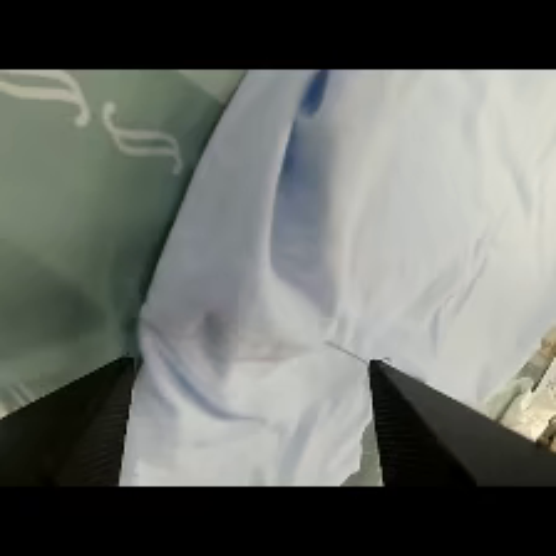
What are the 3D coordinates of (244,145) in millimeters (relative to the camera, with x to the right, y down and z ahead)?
(-5, -47, 196)

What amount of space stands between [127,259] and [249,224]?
54 millimetres

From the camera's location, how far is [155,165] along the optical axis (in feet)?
0.56

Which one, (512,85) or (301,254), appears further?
(512,85)

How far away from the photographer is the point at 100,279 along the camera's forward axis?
0.17 metres

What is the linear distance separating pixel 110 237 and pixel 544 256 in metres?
0.49

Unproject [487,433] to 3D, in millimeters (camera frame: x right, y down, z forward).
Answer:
(33, 21, 87)

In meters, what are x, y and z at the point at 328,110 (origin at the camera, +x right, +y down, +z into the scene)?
(0.026, -0.066, 0.221)

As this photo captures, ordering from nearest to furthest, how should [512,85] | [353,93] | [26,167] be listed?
[26,167]
[353,93]
[512,85]

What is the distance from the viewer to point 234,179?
7.82 inches

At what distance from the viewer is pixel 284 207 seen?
8.89 inches

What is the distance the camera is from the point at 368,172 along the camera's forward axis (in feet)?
0.85

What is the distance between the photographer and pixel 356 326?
31.4 cm

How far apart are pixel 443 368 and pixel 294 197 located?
0.923 ft

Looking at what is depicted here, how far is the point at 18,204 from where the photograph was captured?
0.14 m

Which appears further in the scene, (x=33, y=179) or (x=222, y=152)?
(x=222, y=152)

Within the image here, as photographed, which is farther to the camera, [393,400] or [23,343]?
[23,343]

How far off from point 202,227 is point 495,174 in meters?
0.25

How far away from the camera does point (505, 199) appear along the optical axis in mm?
405

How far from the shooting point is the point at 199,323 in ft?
0.70

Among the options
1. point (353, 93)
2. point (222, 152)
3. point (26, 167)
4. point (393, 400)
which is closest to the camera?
point (393, 400)

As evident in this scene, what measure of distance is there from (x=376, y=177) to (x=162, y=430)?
5.61 inches
